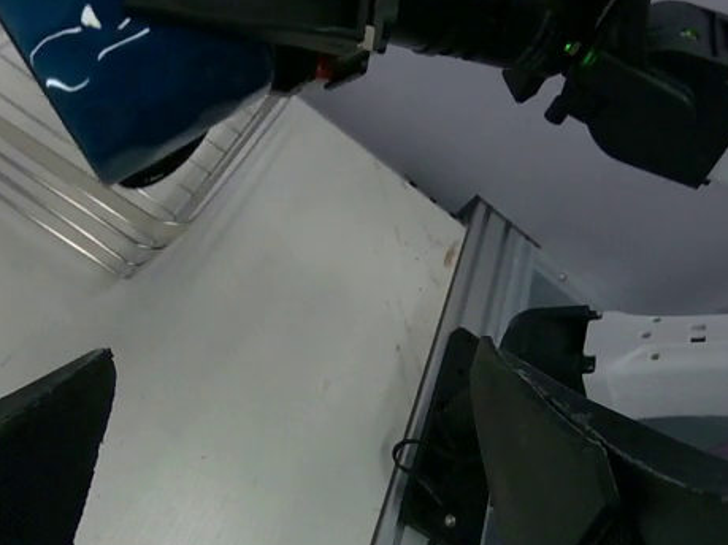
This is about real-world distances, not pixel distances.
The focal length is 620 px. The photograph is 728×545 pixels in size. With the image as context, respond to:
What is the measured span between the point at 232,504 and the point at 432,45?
0.987ft

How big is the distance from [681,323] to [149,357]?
348mm

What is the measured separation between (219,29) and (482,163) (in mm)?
513

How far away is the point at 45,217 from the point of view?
41.9cm

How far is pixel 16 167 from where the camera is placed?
0.42 metres

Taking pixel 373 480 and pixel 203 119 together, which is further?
pixel 373 480

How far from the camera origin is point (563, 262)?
0.75 m

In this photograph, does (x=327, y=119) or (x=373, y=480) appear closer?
(x=373, y=480)

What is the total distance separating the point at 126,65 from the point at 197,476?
0.28 metres

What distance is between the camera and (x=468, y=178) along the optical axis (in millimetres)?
712

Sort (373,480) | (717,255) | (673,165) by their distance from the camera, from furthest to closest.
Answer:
(717,255) > (373,480) > (673,165)

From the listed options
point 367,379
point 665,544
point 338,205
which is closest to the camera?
point 665,544

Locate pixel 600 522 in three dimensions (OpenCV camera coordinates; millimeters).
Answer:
(33, 35, 88)

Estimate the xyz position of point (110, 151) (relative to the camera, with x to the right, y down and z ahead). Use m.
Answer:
(-0.093, -0.044, 0.221)

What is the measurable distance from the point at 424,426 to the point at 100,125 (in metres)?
0.38

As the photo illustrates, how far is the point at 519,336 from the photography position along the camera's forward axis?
17.59 inches

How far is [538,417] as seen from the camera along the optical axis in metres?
0.11

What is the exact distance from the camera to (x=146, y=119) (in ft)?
0.72

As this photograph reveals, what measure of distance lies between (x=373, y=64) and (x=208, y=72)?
454mm

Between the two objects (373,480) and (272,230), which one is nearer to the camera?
(373,480)

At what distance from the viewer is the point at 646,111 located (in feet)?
0.90

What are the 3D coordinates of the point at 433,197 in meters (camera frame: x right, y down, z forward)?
(0.081, -0.089, 0.742)

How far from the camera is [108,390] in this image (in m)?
0.14
